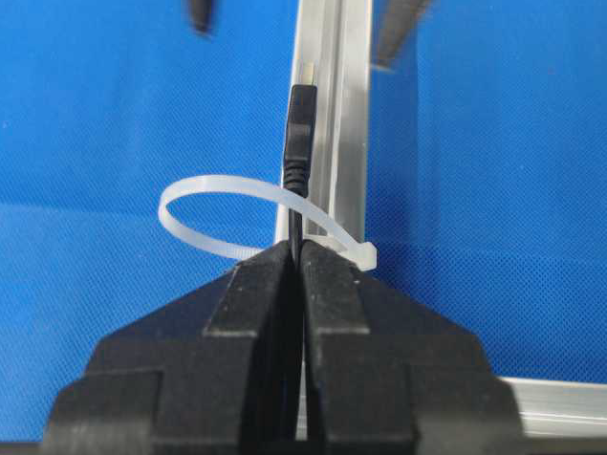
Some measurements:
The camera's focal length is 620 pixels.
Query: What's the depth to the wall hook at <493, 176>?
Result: I don't see the wall hook anywhere in the frame.
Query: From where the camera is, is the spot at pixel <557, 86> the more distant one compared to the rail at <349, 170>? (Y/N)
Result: Y.
